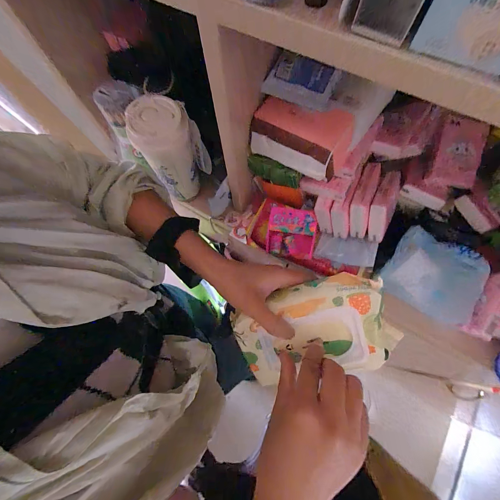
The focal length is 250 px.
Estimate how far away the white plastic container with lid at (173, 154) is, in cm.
42.0
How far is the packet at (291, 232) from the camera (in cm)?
43.3
